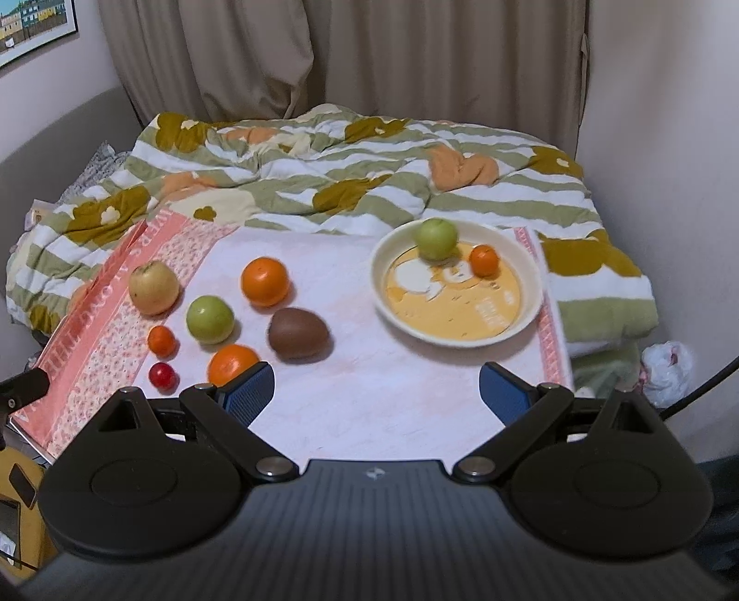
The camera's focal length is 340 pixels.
Is the plate near (531, 315) further away from the camera than point (371, 231)? -> no
Depth of point (293, 408) from the viewer? A rough figure will do. Reply in plain English. -> Point (293, 408) sits about 306 mm away.
So is point (437, 24) further from the camera than 2000 mm, would you say? -> no
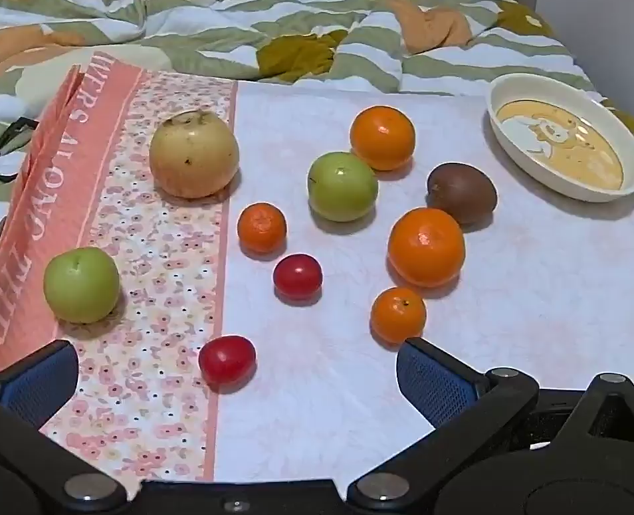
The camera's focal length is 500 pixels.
Is the red cherry tomato near (226, 361) further away from the camera than point (231, 30)? -> no
Depth of the green apple near (80, 285) from the viewer? A rough figure will do. Reply in plain English. -> The green apple near (80, 285) sits about 286 mm away.
So is point (309, 72) further from the camera than 500 mm, would you say? -> yes
